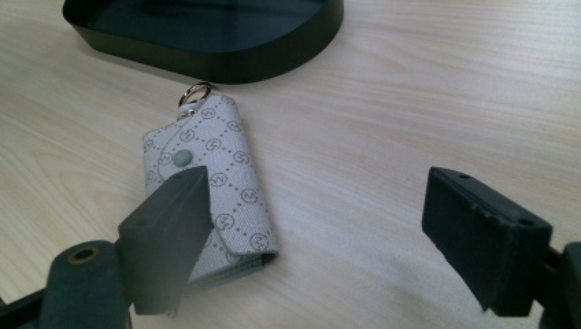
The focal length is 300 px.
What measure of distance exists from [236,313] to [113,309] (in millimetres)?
100

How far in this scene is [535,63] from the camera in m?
0.177

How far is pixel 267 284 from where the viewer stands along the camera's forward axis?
141 mm

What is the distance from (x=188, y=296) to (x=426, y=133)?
6.03 inches

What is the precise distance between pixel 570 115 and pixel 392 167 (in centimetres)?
9.6

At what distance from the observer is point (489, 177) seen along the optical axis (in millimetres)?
146

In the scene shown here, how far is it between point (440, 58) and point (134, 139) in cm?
21.9

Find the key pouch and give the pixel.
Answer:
(213, 185)

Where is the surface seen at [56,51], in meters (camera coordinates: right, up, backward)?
(-0.247, 0.121, -0.313)

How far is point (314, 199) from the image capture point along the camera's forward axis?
0.160m

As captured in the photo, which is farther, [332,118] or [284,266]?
[332,118]

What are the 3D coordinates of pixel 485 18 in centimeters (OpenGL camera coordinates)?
(13.7, 10.2, -20.5)

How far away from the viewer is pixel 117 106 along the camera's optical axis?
23.9 cm

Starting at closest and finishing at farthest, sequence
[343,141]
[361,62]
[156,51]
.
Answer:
[343,141] < [361,62] < [156,51]

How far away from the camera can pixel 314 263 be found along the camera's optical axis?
14.2 cm

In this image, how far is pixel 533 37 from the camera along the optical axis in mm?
188

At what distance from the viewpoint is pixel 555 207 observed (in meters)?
0.133

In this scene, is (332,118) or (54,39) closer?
(332,118)
